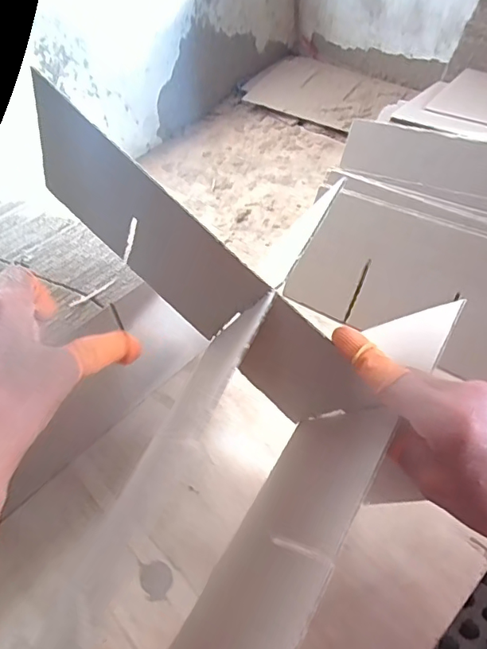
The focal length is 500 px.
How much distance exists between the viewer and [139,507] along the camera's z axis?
1.476 ft

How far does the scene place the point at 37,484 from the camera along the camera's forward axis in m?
0.474

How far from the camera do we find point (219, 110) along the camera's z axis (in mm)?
914

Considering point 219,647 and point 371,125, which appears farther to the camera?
point 371,125

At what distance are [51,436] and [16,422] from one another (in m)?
0.273

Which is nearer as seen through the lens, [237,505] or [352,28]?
[237,505]

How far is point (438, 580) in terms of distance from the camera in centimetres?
38.1

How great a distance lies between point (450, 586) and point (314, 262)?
1.127ft

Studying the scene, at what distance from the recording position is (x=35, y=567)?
1.384ft

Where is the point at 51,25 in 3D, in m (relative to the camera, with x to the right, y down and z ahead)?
(-0.252, -0.393, 0.659)

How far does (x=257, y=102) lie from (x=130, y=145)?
23.5 cm

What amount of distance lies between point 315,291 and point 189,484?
0.257 m

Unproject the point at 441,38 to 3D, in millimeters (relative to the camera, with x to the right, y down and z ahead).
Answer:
(317, -458, 805)

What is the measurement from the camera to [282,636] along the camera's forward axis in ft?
0.835

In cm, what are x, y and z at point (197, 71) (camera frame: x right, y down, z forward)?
(-7.8, -43.0, 85.5)

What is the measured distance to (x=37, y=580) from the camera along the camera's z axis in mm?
415

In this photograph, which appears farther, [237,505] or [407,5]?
[407,5]

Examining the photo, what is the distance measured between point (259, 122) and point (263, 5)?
0.201m

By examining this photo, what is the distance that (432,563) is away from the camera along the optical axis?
38.9 cm

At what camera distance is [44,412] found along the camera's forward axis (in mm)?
254

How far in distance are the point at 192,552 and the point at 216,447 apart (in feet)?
0.320

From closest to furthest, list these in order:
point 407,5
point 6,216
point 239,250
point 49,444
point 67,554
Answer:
point 67,554
point 49,444
point 6,216
point 239,250
point 407,5

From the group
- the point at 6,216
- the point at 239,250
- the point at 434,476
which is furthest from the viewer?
the point at 239,250
